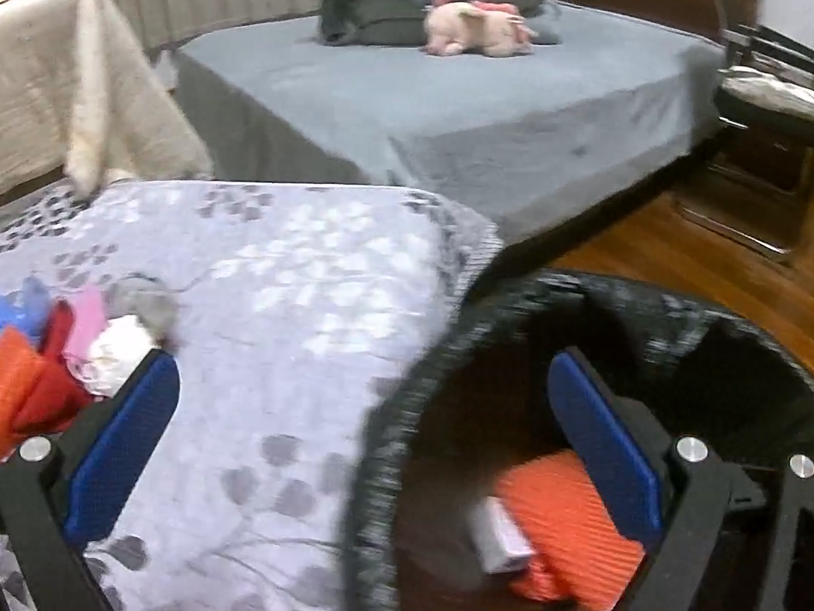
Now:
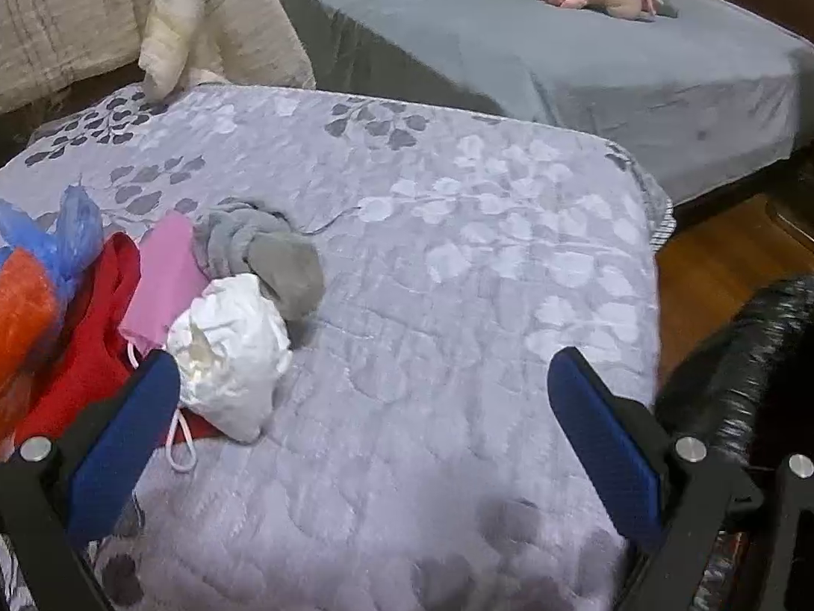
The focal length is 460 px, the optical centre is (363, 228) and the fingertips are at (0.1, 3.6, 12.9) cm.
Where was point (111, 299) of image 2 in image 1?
[60, 344]
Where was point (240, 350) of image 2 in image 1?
[125, 355]
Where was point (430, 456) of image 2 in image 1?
[238, 414]
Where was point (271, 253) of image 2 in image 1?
[145, 302]
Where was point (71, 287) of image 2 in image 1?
[37, 341]
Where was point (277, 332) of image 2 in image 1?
[144, 344]
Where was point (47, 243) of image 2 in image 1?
[16, 313]
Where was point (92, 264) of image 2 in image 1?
[48, 323]
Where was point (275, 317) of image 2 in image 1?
[146, 338]
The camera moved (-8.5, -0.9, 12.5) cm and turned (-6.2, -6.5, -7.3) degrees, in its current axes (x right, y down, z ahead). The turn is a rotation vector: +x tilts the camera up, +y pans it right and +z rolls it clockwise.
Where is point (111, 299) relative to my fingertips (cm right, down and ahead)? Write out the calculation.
Match in image 1: (60, 344)
Lens distortion: too large to triangulate
Depth by eye ≈ 18.3 cm
Right of the camera ≈ -11.4 cm
Down from the camera ≈ 3.2 cm
From the fingertips = (right, down, depth) - fingertips = (-11.4, 3.2, 18.3) - (0.1, 3.6, 12.9) = (-11.5, -0.4, 5.4) cm
If I closed now, would that point be between the fingertips? no
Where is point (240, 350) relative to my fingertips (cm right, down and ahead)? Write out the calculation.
Match in image 1: (125, 355)
Lens distortion: too large to triangulate
Depth by eye ≈ 15.0 cm
Right of the camera ≈ -4.2 cm
Down from the camera ≈ 4.2 cm
From the fingertips = (right, down, depth) - fingertips = (-4.2, 4.2, 15.0) - (0.1, 3.6, 12.9) = (-4.3, 0.6, 2.1) cm
If I closed now, would that point be between the fingertips? no
